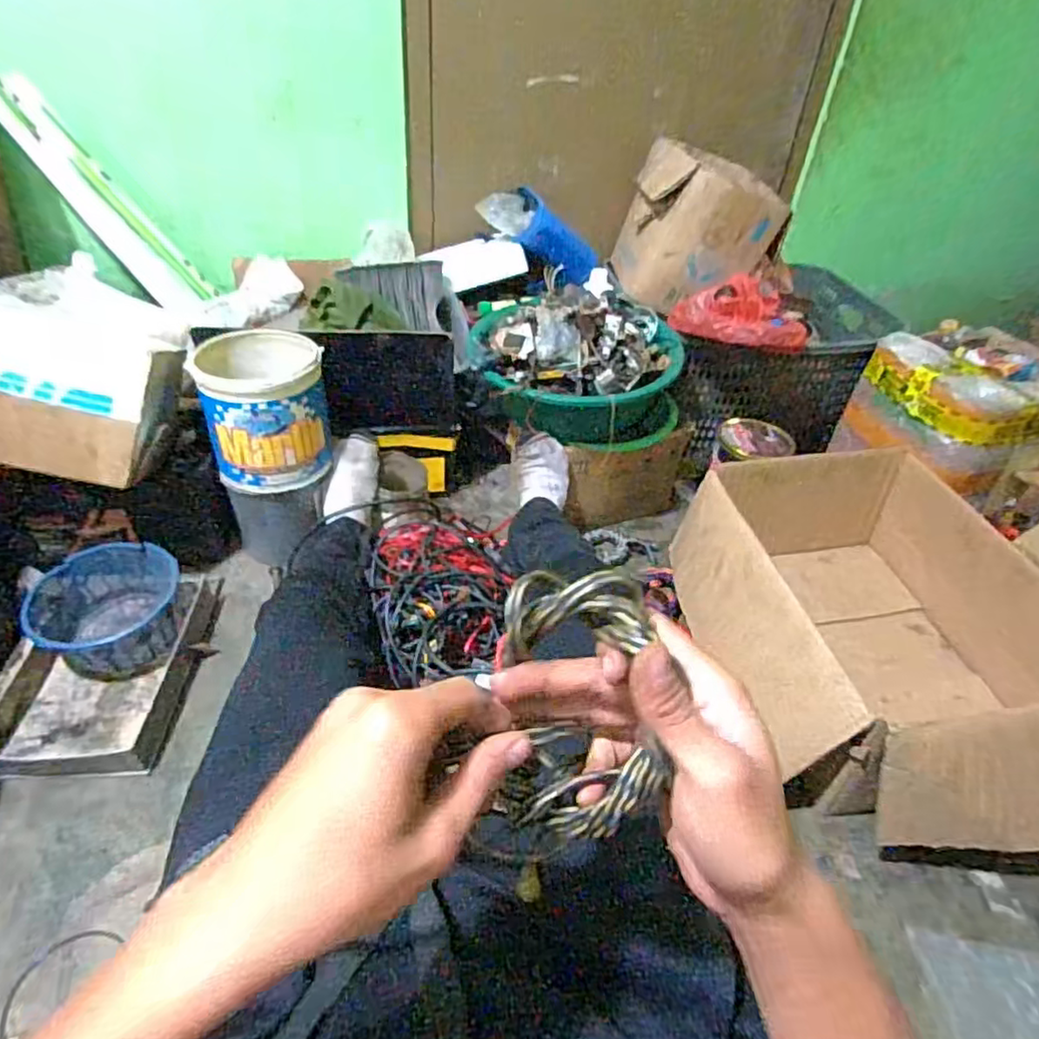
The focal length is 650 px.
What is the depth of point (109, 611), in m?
0.894
